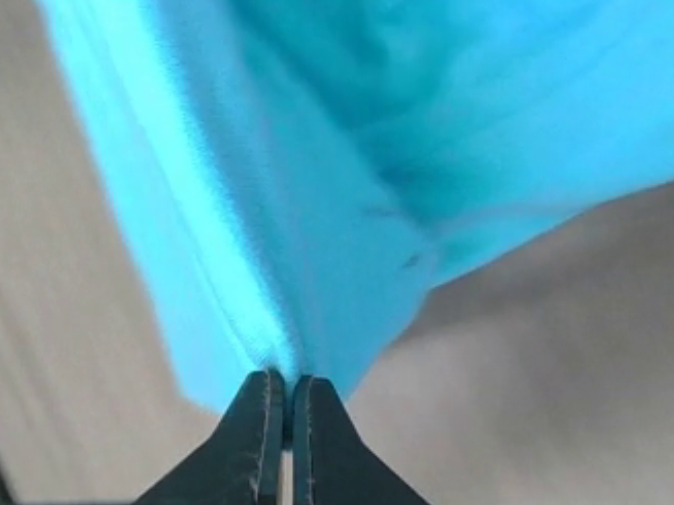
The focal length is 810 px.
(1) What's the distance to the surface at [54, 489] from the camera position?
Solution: Around 33.6 centimeters.
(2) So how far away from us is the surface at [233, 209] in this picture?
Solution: 14.7 centimeters, roughly.
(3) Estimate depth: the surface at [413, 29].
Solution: The camera is 26.8 centimeters from the surface at [413, 29].
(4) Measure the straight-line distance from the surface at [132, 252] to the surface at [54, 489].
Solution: The distance is about 11.0 centimeters.
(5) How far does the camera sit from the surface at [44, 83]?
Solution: Maybe 32.9 centimeters.
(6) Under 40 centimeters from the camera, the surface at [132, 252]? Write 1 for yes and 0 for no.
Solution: 1
